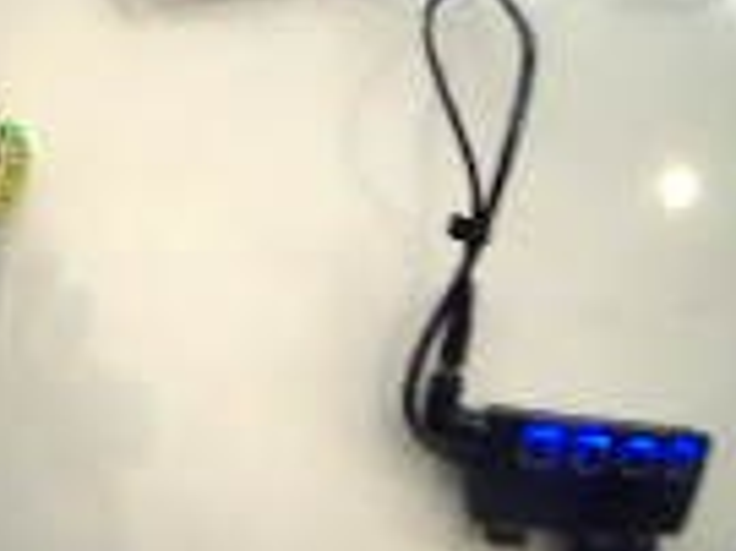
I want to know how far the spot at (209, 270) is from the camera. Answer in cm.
17.0 centimeters

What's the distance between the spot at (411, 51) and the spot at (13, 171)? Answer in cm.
22.0 centimeters

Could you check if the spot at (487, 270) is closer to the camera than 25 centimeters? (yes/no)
Yes

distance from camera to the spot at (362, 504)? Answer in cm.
15.9 centimeters

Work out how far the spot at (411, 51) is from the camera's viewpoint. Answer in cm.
16.8 centimeters

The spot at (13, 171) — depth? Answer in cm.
17.0 centimeters

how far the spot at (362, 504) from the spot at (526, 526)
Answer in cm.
6.5 centimeters

